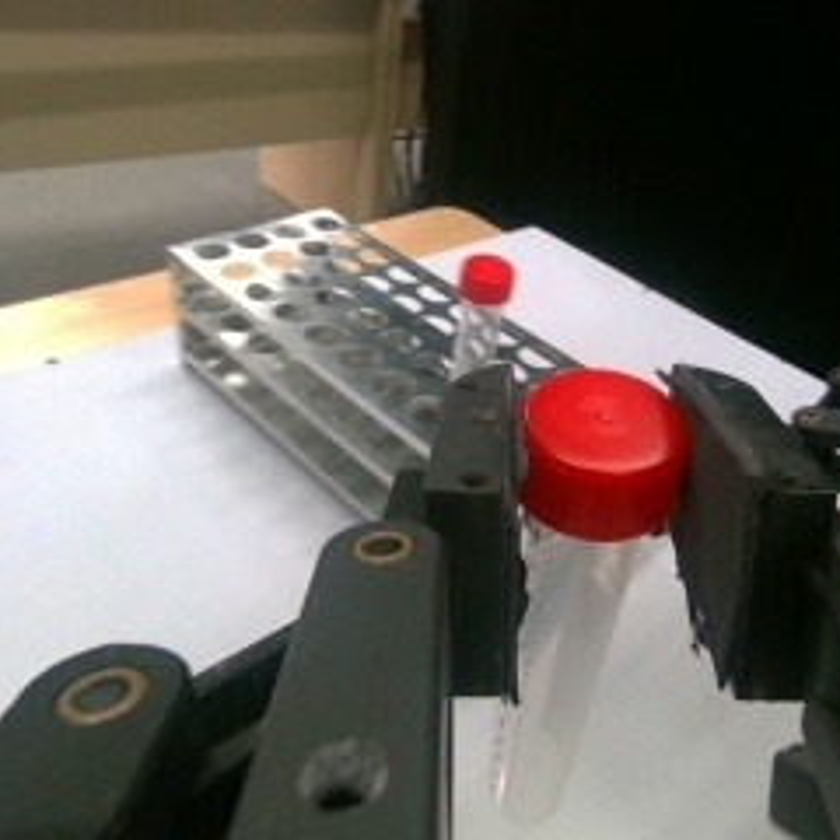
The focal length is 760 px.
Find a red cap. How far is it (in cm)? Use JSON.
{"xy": [603, 425], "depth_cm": 9.5}
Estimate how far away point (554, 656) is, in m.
0.118
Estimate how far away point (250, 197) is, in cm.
228.3
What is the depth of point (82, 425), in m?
0.378
